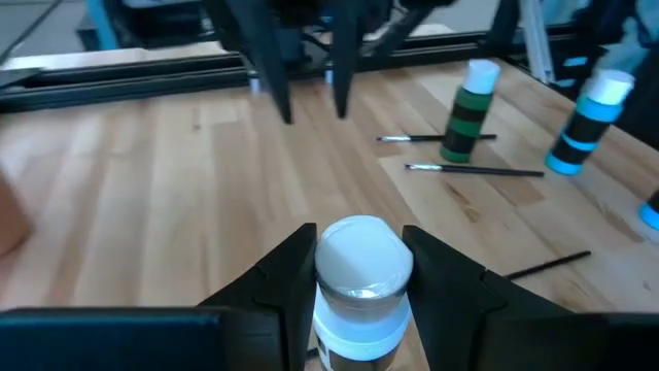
the green bottle located at <475, 94> width across - 1.2 in.
the green bottle located at <475, 94> length - 4.0 in.
the green bottle located at <475, 94> depth value - 11.8 in.
